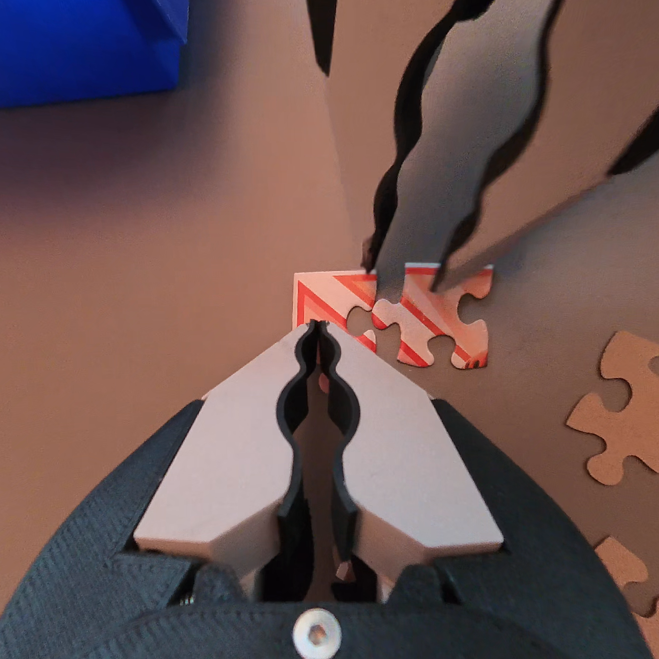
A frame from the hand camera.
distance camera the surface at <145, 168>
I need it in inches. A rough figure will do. 7 in
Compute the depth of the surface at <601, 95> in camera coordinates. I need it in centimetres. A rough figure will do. 8 cm
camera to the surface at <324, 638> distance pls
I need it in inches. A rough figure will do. 2 in
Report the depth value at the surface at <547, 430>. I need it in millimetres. 137 mm
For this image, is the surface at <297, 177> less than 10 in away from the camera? Yep
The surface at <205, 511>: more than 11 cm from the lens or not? Nope
